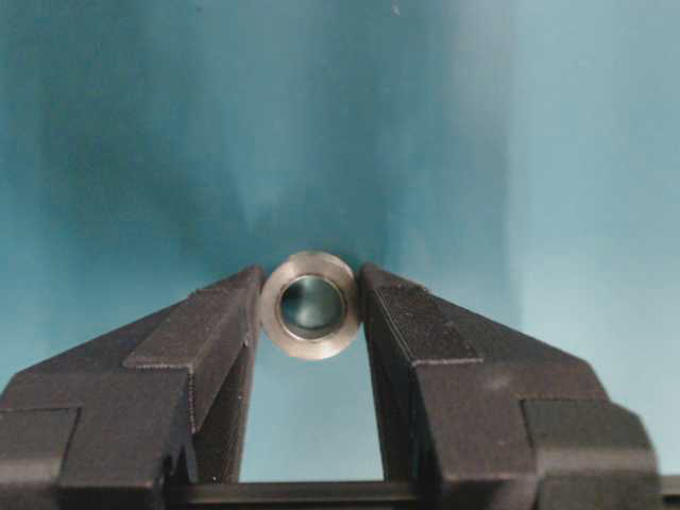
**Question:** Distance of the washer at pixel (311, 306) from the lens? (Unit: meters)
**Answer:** about 0.163 m

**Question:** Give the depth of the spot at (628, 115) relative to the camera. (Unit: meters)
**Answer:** about 0.163 m

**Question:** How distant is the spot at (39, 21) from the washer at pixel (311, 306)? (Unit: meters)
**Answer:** about 0.092 m

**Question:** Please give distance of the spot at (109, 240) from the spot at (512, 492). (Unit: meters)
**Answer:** about 0.117 m

